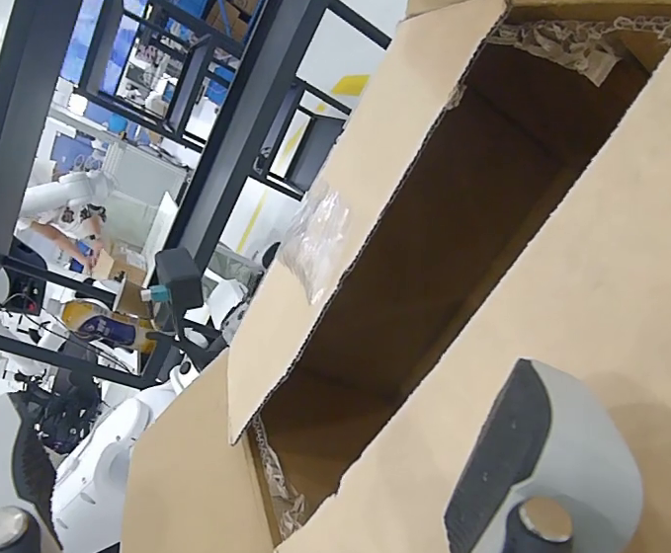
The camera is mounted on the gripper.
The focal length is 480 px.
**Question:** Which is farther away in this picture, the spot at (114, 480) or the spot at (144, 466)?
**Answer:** the spot at (114, 480)

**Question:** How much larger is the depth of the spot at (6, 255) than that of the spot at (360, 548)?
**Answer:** 29.5 in

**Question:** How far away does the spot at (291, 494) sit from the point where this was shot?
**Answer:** 9.0 in

